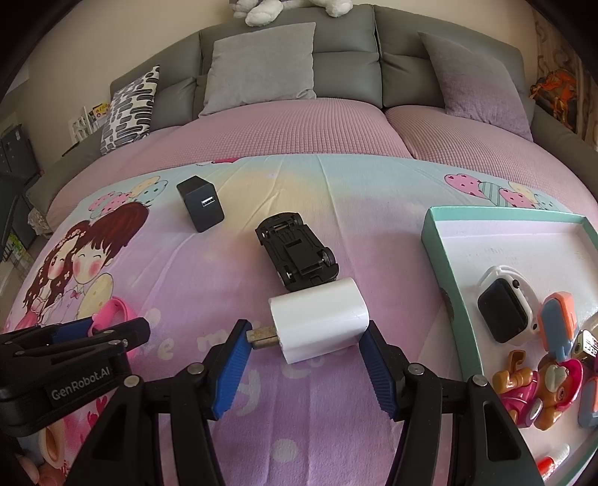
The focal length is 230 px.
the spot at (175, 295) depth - 158 millimeters
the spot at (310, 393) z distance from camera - 109 millimeters
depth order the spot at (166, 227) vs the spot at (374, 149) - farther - The spot at (374, 149)
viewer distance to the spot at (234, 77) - 549 millimeters
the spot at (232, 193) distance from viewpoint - 237 millimeters
